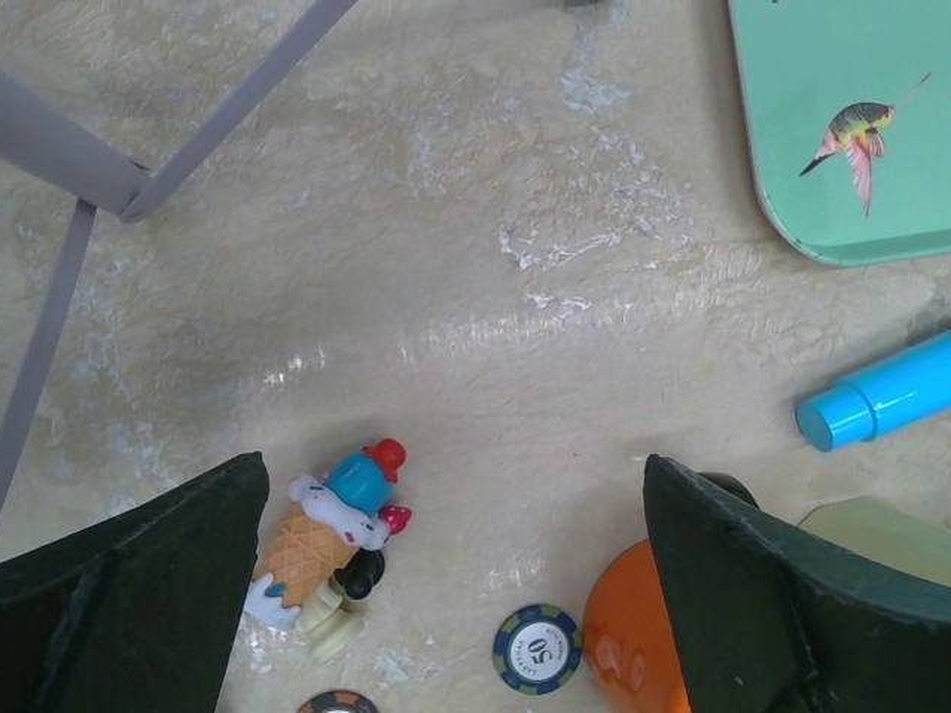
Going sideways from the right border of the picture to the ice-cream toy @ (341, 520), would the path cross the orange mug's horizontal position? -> yes
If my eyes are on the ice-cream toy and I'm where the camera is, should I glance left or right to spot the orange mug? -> right
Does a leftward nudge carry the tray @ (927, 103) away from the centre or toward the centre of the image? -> toward the centre
